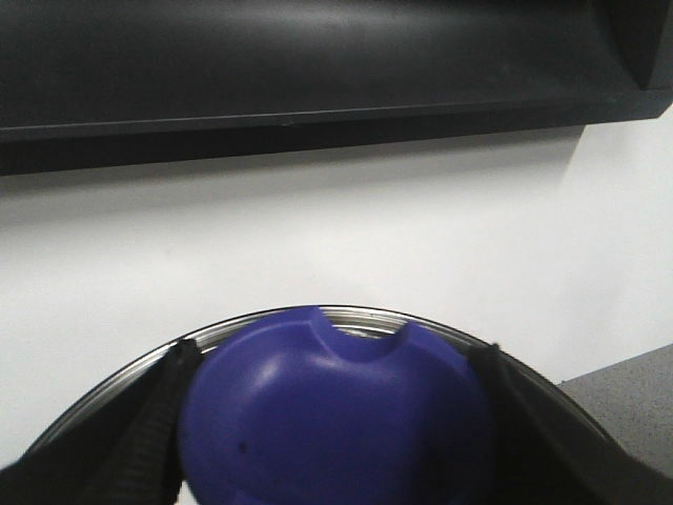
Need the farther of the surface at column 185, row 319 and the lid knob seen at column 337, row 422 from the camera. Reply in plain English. Of the surface at column 185, row 319 and the lid knob seen at column 337, row 422, the one with the larger depth is the surface at column 185, row 319.
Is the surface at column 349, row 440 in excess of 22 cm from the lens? No.
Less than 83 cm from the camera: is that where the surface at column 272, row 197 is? Yes.
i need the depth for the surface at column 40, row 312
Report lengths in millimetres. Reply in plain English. In camera coordinates, the surface at column 40, row 312 has a depth of 322 mm.
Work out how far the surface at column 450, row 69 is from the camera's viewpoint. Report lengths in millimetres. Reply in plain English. The distance from the camera to the surface at column 450, row 69 is 334 mm.
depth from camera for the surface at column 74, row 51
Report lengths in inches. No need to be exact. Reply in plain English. Seen from the camera, the surface at column 74, row 51 lies at a depth of 10 in.
